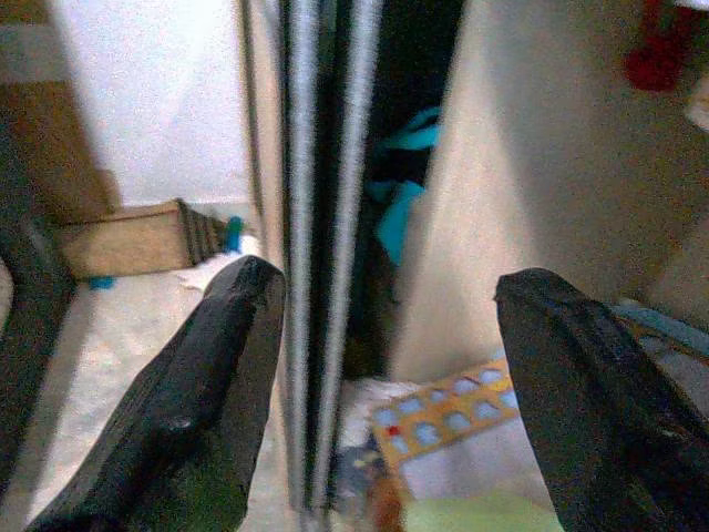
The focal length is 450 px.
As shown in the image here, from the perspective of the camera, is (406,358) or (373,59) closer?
(373,59)

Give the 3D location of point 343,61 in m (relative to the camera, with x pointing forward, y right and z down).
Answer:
(0.250, -0.006, -0.112)

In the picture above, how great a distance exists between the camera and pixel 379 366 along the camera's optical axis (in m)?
0.645

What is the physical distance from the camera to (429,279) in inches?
20.56

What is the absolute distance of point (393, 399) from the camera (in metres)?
0.597

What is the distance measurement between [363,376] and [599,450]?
1.863 ft

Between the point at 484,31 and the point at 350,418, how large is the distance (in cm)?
46.3

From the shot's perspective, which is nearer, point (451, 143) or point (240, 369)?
point (240, 369)

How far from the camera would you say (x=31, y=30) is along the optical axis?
38.53 inches

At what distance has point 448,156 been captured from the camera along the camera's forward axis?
0.423 metres

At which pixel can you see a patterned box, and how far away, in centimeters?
(443, 421), 54.2 centimeters

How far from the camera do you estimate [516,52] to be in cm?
37.0

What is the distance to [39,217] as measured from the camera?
996 millimetres

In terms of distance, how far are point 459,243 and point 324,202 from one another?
0.222m

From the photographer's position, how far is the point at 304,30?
24.7 cm

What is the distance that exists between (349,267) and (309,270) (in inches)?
1.51

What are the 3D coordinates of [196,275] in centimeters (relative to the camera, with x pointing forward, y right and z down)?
(121.8, -43.2, 3.8)

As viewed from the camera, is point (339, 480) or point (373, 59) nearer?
point (373, 59)
